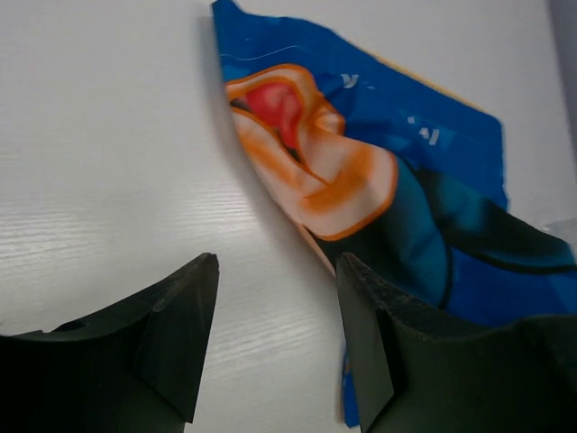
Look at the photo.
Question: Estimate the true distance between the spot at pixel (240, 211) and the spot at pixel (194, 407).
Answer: 180mm

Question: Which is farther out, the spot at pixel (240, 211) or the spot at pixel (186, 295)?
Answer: the spot at pixel (240, 211)

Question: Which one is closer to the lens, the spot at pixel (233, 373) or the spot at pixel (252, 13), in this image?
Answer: the spot at pixel (233, 373)

